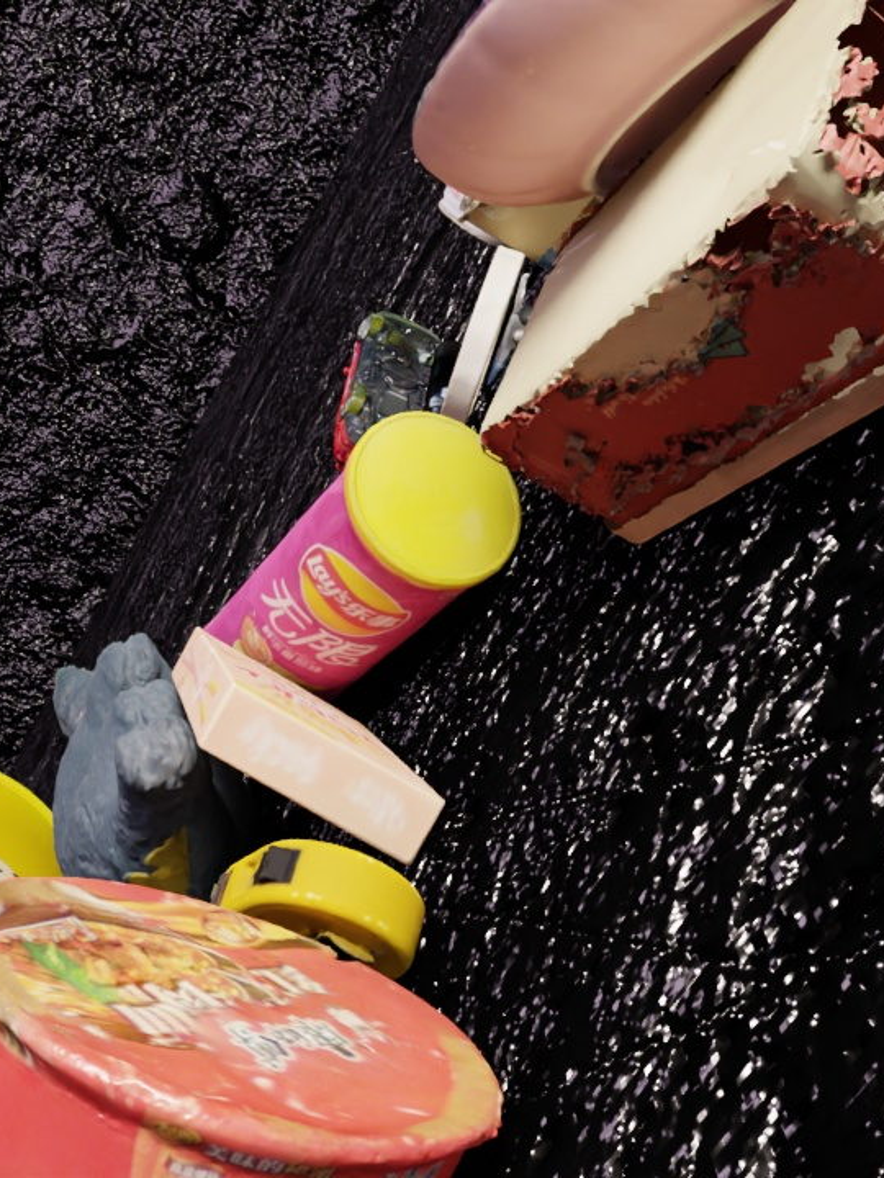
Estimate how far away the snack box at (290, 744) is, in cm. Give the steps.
Edges: (171, 672), (434, 825)
Physical span ≈ 11.4 cm
Span in pixels = √((434 - 171)² + (825 - 672)²) = 304 px
Focal length ≈ 1500 px
Distance = focal length × physical span / span in pixels = 1500 × 11.4 / 304 = 56.2 cm
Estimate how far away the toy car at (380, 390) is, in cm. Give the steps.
Edges: (374, 312), (336, 469)
Physical span ≈ 8.8 cm
Span in pixels = √((374 - 336)² + (469 - 312)²) = 162 px
Distance = focal length × physical span / span in pixels = 1500 × 8.8 / 162 = 81.5 cm
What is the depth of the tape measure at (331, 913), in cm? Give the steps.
Edges: (232, 864), (419, 944)
Physical span ≈ 6.2 cm
Span in pixels = √((419 - 232)² + (944 - 864)²) = 203 px
Distance = focal length × physical span / span in pixels = 1500 × 6.2 / 203 = 45.8 cm
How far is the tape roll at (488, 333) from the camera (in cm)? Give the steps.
Edges: (514, 250), (451, 418)
Physical span ≈ 8.4 cm
Span in pixels = √((514 - 451)² + (418 - 250)²) = 179 px
Distance = focal length × physical span / span in pixels = 1500 × 8.4 / 179 = 70.4 cm
